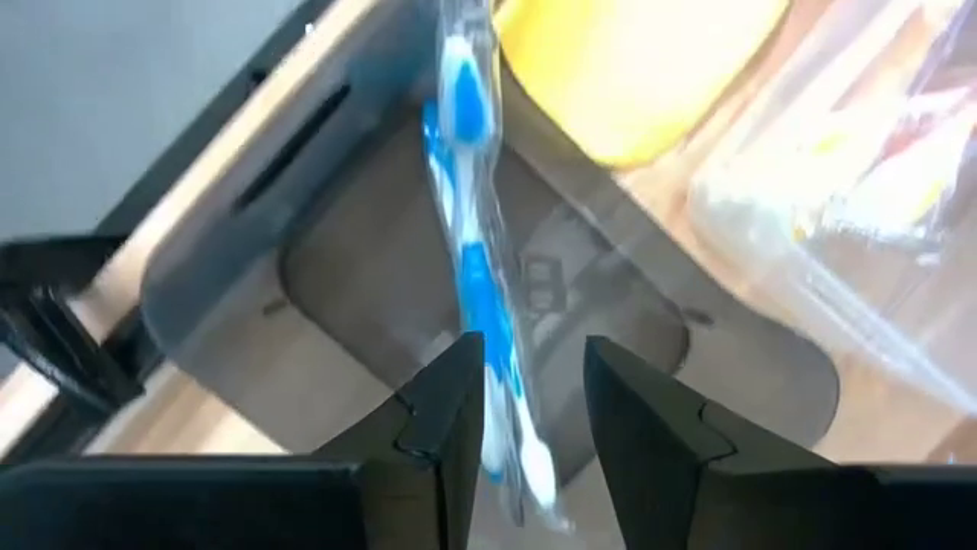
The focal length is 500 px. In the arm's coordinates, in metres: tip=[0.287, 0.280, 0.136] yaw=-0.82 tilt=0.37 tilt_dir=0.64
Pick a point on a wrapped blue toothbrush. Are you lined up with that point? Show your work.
Wrapped blue toothbrush: pixel (477, 262)
Where the gripper would land: (512, 335)
Error right in the image ≈ -0.014 m
Error up in the image ≈ 0.026 m
Image right, in the arm's axes = (cos(yaw), sin(yaw)) = (cos(-0.82), sin(-0.82)) = (0.682, -0.731)
Image up, in the arm's axes = (-sin(yaw), cos(yaw)) = (0.731, 0.682)
Move = error right * image right + error up * image up = -0.014 * (0.682, -0.731) + 0.026 * (0.731, 0.682) = (0.009, 0.028) m
Goal = tip + move = (0.287, 0.280) + (0.009, 0.028) = (0.296, 0.308) m
Distance to move = sqrt(0.009^2 + 0.028^2) = 0.029 m
Lined up (within 0.02 m)? 0.029 >= 0.02, so no
